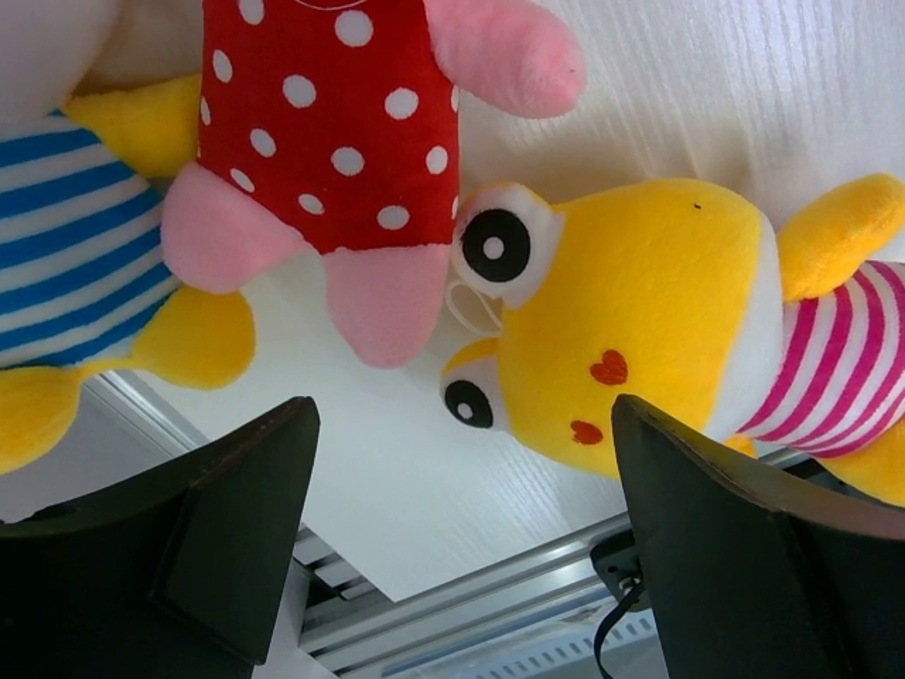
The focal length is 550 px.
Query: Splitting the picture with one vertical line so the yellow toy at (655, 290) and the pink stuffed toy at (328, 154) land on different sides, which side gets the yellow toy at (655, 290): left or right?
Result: Right
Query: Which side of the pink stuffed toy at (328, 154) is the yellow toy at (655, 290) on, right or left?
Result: Right
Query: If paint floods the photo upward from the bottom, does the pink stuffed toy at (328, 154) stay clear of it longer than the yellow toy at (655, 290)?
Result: Yes
